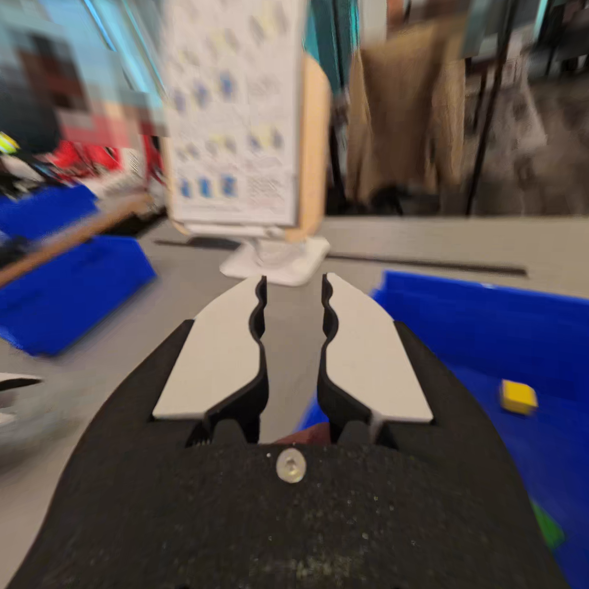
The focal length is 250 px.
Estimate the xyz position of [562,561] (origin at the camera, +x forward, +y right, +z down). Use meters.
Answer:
(0.176, 0.191, 0.190)

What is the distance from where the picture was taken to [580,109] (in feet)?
9.230

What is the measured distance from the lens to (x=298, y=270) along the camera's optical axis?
0.512m

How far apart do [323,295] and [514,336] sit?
255mm

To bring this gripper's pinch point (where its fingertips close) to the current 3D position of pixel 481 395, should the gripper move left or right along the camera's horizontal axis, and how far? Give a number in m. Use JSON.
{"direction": "right", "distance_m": 0.202}

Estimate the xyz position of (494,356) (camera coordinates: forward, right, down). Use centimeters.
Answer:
(27.4, 22.2, 6.9)

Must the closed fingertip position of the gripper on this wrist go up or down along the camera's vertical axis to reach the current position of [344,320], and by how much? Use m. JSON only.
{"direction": "down", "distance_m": 0.019}

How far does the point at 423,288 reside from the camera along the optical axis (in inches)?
11.01

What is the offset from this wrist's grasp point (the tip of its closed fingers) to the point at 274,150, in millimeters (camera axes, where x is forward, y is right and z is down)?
(222, -30, -204)

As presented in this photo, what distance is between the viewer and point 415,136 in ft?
4.650

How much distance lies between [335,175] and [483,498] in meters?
2.849

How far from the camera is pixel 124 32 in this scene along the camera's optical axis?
4.506m

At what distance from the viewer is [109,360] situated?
447 millimetres

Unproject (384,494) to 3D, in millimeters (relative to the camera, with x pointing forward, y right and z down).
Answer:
(45, 17, 37)

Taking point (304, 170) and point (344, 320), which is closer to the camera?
point (344, 320)

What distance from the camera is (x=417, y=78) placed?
48.63 inches

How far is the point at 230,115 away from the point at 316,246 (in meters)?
0.289

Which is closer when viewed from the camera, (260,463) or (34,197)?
(260,463)

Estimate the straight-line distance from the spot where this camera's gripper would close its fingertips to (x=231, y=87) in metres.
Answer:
0.400

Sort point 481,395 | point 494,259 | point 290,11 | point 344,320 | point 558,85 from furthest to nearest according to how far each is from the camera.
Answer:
point 558,85
point 494,259
point 290,11
point 481,395
point 344,320

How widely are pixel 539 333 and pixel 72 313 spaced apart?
732 millimetres

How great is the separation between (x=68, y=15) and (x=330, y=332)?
6.731 meters

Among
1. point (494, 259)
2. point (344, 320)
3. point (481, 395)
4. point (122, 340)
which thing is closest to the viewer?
point (344, 320)

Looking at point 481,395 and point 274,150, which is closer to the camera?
point 481,395

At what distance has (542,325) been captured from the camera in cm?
23.6

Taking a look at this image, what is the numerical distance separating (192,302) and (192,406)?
496 millimetres

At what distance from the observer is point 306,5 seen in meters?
0.310
